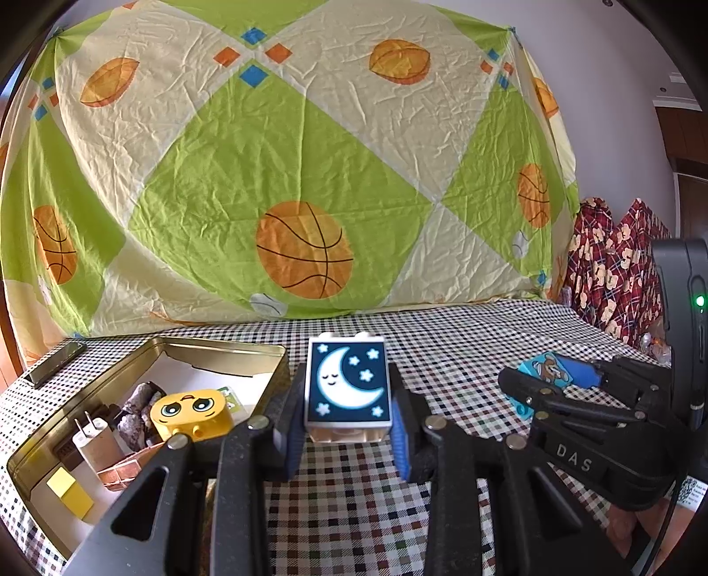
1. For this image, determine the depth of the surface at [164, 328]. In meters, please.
Approximately 0.42 meters.
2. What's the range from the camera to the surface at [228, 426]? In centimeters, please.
Approximately 17 centimeters.
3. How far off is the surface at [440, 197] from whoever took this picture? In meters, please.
Approximately 0.45 meters.
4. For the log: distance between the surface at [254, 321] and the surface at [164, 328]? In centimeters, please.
Approximately 18 centimeters.
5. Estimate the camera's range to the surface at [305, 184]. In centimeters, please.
Approximately 38 centimeters.
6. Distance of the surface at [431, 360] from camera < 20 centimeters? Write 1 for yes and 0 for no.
0
